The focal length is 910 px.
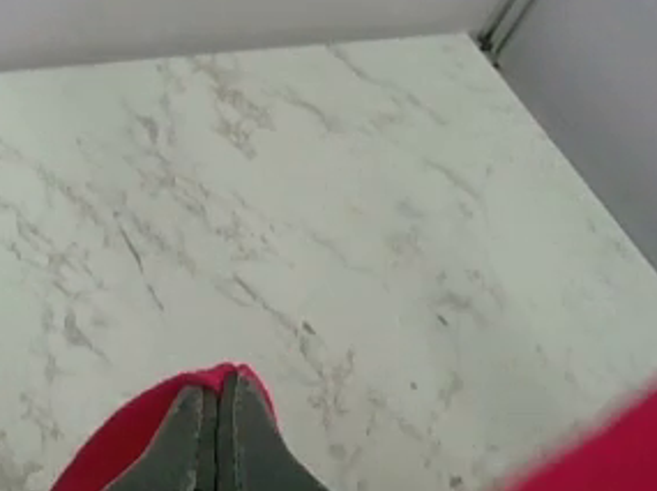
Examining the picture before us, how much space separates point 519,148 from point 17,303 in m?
0.569

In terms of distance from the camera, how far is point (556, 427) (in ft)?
2.502

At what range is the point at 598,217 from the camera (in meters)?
0.963

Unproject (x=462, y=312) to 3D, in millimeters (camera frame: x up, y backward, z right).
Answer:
(-59, -803, 114)

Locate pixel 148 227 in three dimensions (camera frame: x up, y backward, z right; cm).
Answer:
(1.5, -72.9, -14.8)

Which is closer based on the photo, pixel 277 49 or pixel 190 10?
pixel 190 10

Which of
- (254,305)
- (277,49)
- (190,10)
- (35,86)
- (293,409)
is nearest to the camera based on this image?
(293,409)

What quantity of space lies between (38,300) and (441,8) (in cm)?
60.7

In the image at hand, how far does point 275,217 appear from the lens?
0.789m

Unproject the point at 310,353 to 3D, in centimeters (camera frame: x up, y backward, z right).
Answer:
(-8.6, -71.1, -1.6)

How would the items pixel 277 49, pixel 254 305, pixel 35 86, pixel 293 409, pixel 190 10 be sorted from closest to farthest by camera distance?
pixel 293 409 → pixel 254 305 → pixel 35 86 → pixel 190 10 → pixel 277 49

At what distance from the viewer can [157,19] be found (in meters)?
0.833

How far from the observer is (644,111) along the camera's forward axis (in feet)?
3.279

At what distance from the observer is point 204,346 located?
26.66 inches

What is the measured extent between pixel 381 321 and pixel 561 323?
0.184 metres

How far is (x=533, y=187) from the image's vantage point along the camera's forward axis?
0.953m

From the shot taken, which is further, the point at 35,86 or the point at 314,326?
the point at 35,86

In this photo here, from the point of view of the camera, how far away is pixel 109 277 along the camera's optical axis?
2.238 feet

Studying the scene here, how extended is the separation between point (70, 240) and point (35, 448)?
0.180 metres

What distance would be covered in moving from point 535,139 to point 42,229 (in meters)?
0.558

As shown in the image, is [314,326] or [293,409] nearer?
[293,409]

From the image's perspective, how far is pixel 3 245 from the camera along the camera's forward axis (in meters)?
0.664

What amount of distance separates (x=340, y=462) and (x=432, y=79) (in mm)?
495
